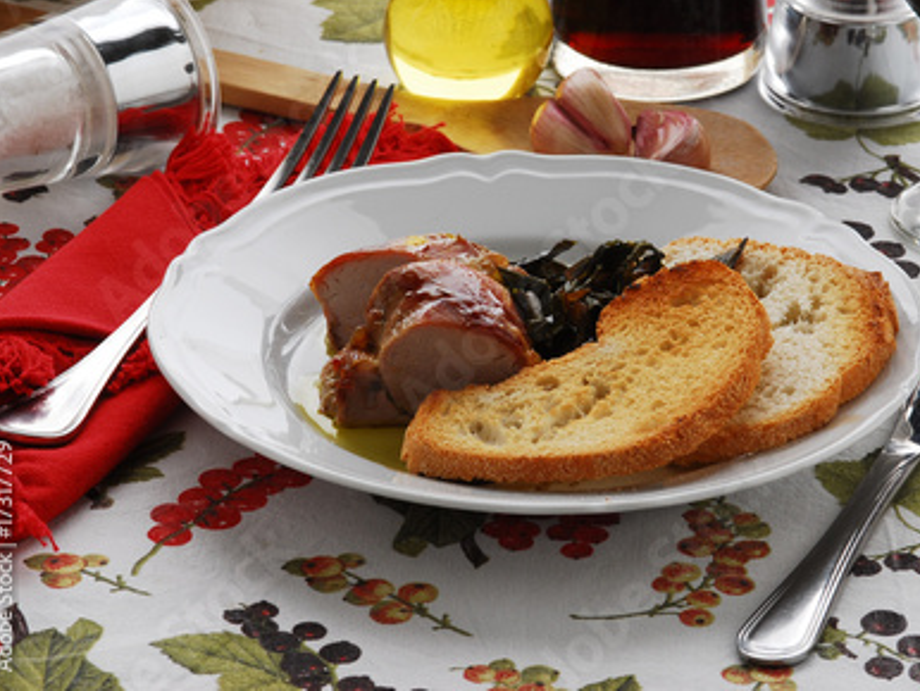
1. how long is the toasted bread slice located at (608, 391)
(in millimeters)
Around 112 mm
